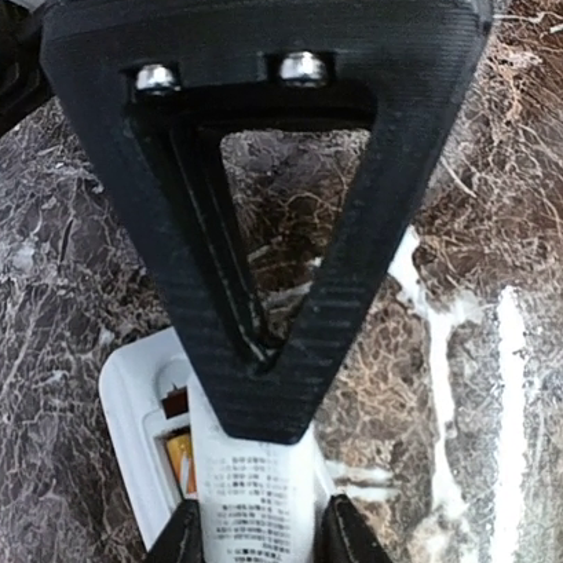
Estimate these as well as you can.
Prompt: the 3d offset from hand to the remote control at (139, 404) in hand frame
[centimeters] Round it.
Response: Head 3 centimeters to the left, 1 centimeter up and 3 centimeters forward.

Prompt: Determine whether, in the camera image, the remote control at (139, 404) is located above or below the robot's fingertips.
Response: The remote control at (139, 404) appears above the robot's fingertips in the camera image.

